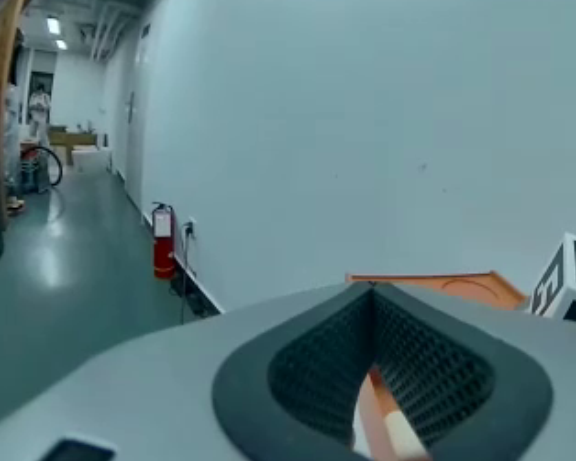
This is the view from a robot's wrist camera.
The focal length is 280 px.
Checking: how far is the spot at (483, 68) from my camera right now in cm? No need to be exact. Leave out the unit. 36
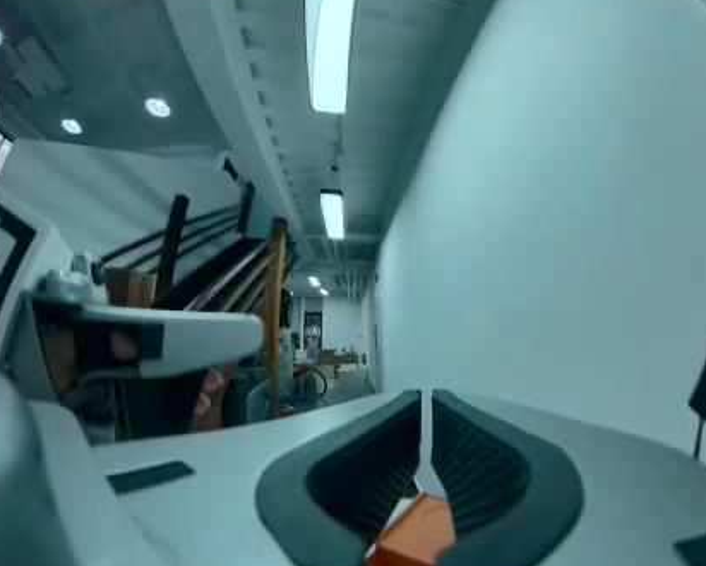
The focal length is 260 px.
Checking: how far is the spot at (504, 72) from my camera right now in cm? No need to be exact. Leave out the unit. 52
